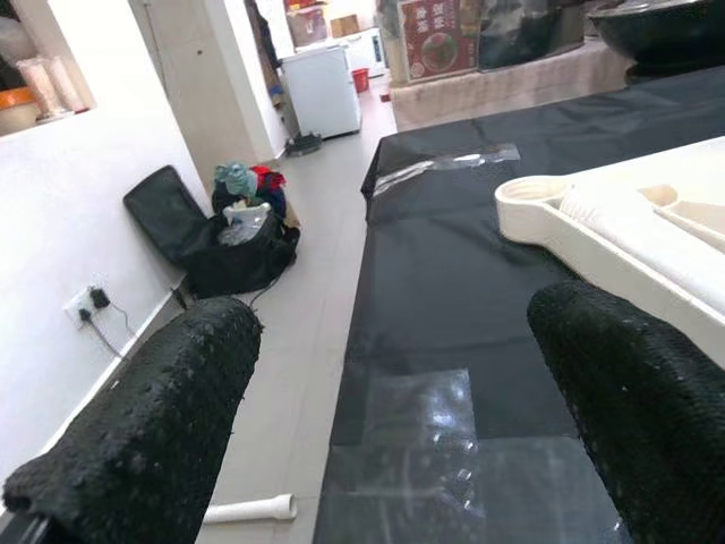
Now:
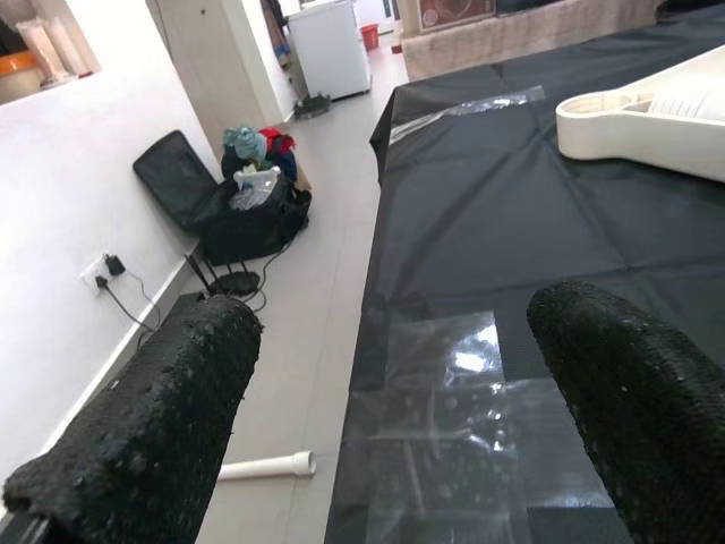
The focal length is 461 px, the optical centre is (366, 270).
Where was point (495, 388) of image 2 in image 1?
[467, 447]
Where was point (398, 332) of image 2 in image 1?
[377, 387]
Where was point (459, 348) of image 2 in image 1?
[434, 405]
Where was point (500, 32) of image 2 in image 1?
[483, 85]
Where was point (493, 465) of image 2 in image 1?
[462, 524]
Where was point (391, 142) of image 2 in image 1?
[375, 193]
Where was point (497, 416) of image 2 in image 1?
[468, 476]
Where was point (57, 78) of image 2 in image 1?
[53, 114]
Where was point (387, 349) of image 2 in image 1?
[367, 404]
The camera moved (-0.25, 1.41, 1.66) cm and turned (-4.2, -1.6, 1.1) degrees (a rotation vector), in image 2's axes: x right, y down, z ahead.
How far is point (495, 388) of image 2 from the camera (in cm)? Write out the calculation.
Same point in image 1: (467, 447)
Lens distortion: small
Corrected for the turn = (467, 447) rotated by (4.2, 1.6, -1.1) degrees = (481, 408)
Disparity in y = 408 − 388 = 20 px
Pixels from centre = 408 − 270 = 138 px
Depth = (focal length × move down − pixels from centre × move ahead) ÷ disparity = (461 × 1.41 − 138 × 1.66) ÷ 20 = (650.01 − 229.08) ÷ 20 = 420.93 ÷ 20 = 21.0 cm
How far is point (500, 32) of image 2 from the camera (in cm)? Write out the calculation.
Same point in image 1: (483, 85)
Lens distortion: small
Corrected for the turn = (483, 85) rotated by (4.2, 1.6, -1.1) degrees = (497, 40)
Disparity in y = 40 − 32 = 8 px, too small to triangulate
Depth ≈ 107.3 cm
